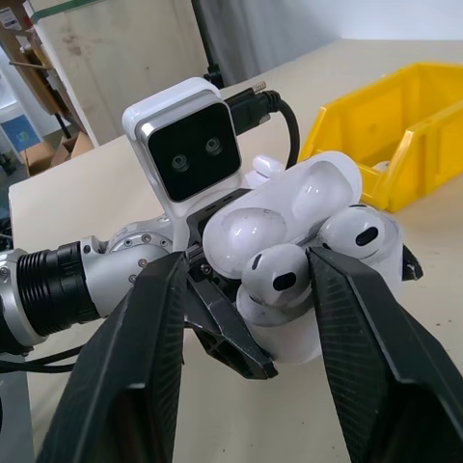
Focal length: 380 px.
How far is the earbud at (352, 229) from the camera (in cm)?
10.3
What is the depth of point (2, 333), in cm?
21.7
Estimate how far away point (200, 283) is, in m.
0.152
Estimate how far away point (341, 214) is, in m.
0.106
